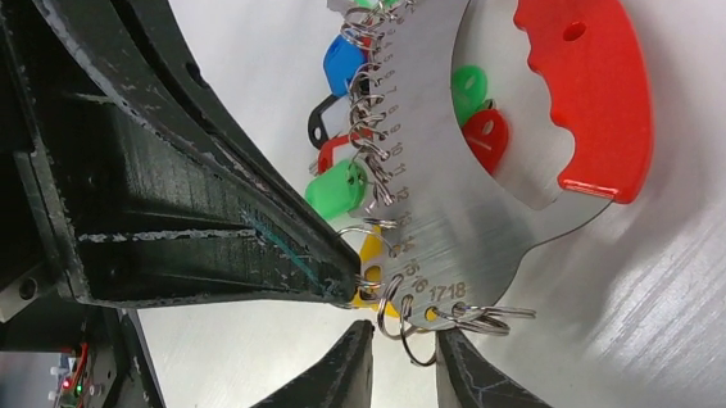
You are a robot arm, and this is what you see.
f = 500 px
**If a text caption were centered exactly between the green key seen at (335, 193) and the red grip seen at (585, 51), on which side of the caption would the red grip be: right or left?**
Right

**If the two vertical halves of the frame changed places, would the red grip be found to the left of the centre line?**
Yes

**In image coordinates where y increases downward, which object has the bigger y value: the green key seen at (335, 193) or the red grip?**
The green key

